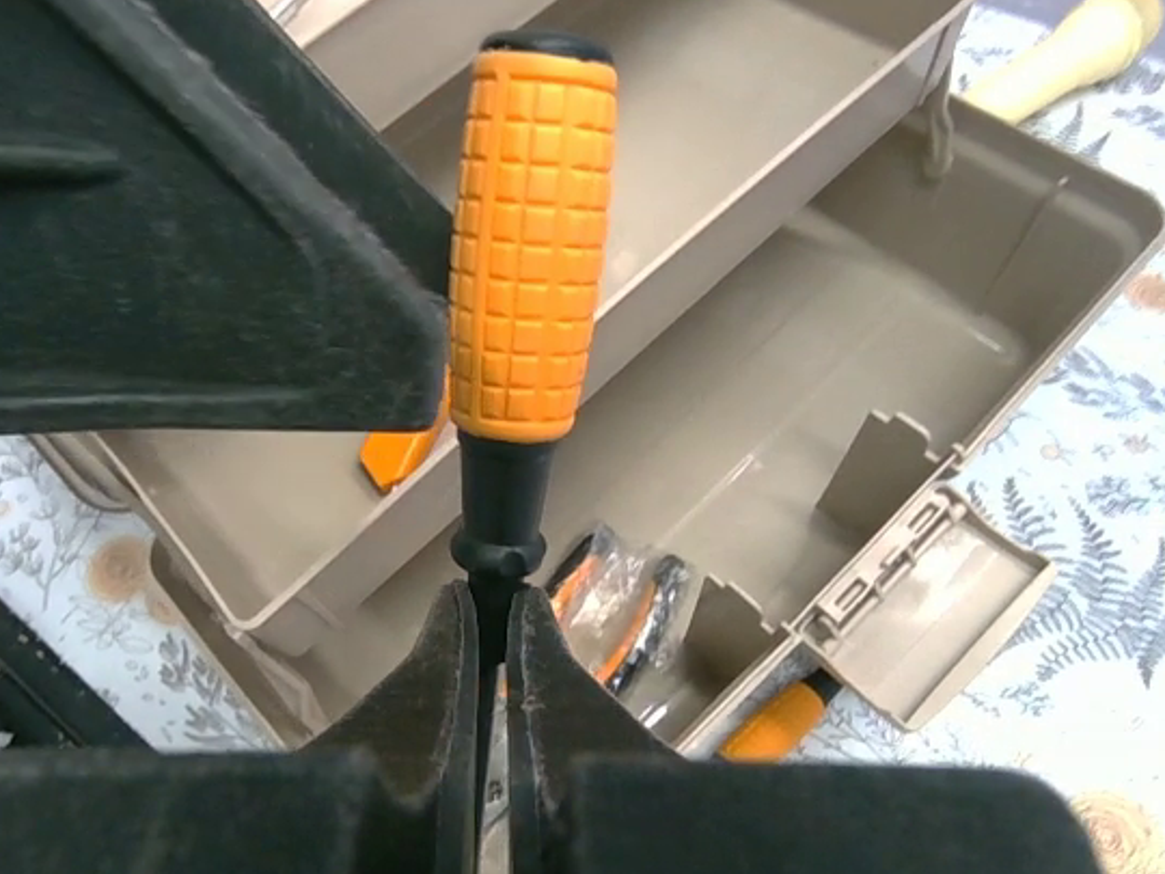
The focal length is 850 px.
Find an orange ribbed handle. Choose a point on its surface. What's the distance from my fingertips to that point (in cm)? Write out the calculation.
Where the fingertips would meet: at (495, 611), depth: about 14.9 cm
Orange ribbed handle: at (542, 100), depth: about 10.7 cm
Ahead = object depth - fingertip depth = 10.7 - 14.9 = -4.2 cm
Right of the fingertips: about 0.6 cm
Down from the fingertips: about -7.0 cm
Total distance = sqrt(ahead^2 + right^2 + down^2) = sqrt((-4.2)^2 + 0.6^2 + (-7.0)^2) = 8.2 cm
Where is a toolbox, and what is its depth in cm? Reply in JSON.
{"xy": [764, 78], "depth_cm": 37.6}
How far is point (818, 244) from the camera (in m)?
0.504
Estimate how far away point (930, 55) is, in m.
0.339
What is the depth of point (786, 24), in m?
0.390
